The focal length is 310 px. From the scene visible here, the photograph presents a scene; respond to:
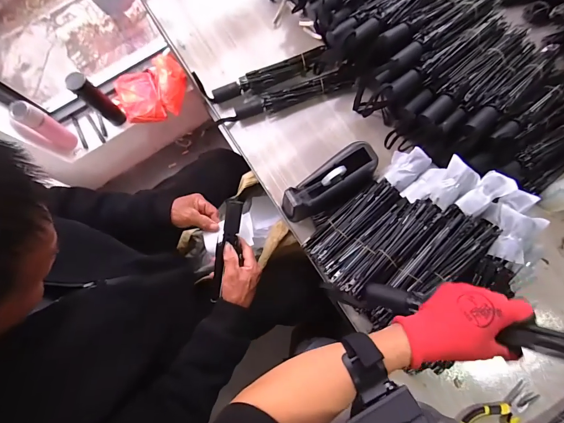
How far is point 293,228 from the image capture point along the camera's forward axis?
66.2 centimetres

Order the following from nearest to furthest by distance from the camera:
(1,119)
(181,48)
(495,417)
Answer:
(495,417) → (181,48) → (1,119)

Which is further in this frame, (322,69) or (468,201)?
(322,69)

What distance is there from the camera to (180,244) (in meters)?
0.719

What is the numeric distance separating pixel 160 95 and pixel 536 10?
3.679ft

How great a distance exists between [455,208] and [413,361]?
0.910 feet

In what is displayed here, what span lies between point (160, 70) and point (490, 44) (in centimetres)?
100.9

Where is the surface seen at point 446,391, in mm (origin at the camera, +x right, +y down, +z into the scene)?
(313, 342, 567)

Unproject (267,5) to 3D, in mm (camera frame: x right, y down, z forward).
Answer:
(-35, -510, 788)

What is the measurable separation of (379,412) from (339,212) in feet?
1.226

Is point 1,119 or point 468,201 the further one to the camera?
point 1,119

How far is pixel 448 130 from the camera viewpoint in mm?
583

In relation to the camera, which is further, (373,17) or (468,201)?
(373,17)

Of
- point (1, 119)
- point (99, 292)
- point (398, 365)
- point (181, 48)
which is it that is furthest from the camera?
point (1, 119)

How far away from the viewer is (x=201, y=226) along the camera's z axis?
0.625 metres

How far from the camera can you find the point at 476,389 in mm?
564

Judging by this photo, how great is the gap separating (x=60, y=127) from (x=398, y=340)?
1.277 m

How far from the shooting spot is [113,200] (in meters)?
0.625

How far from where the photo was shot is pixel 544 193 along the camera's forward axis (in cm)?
62.5

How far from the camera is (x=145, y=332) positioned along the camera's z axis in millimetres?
519

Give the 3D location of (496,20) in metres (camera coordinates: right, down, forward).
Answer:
(0.418, -0.371, 0.597)

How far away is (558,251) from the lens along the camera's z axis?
60.9 cm

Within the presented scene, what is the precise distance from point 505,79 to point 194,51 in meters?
0.672
